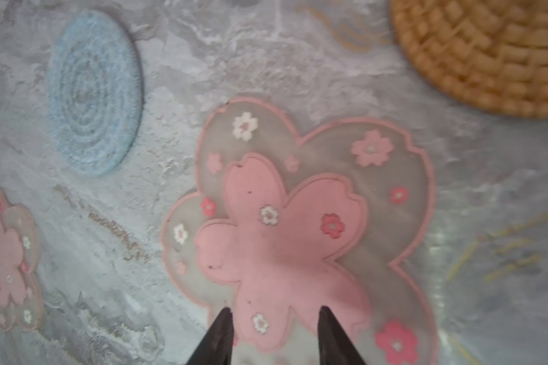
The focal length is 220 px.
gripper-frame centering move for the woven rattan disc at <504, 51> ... Right 80 mm, then up 94 mm.
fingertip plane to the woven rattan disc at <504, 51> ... 25 mm.
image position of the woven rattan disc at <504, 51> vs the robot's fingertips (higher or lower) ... Higher.
